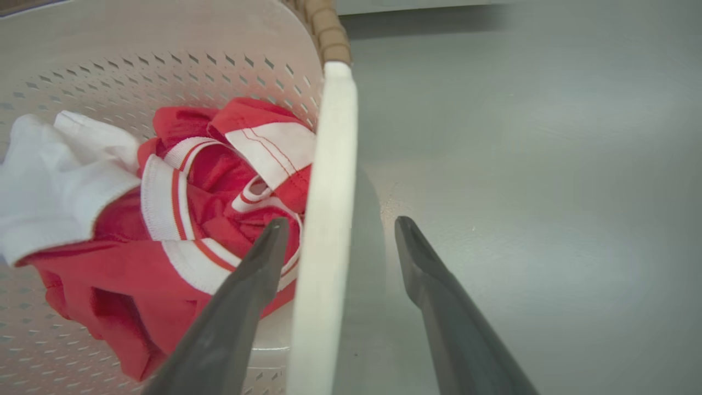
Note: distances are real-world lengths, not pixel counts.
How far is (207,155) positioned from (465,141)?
0.198m

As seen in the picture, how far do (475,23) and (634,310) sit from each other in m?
0.265

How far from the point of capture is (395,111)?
241 mm

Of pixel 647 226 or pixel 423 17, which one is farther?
pixel 423 17

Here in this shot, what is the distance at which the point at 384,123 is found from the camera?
24.0 centimetres

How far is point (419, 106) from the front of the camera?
23.8cm

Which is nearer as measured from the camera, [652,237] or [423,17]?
[652,237]

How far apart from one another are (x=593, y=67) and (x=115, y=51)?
36.7 centimetres

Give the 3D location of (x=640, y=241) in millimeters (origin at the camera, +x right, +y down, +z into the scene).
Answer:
(214, 17, 192)

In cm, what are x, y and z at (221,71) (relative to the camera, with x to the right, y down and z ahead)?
(-8.8, -10.0, 18.1)

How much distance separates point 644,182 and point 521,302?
0.133 meters

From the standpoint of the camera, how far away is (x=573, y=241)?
199 millimetres

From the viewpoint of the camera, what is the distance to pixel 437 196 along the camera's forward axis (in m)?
0.222

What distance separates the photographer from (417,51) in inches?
9.71

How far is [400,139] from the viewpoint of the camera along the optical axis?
23.6 centimetres

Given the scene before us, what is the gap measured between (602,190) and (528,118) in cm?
7.8

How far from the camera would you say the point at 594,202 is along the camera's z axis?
202 mm

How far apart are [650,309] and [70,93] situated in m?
0.455

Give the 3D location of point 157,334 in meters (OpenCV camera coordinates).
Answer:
(-0.117, 0.069, 0.160)

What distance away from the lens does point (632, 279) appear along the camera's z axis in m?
0.189
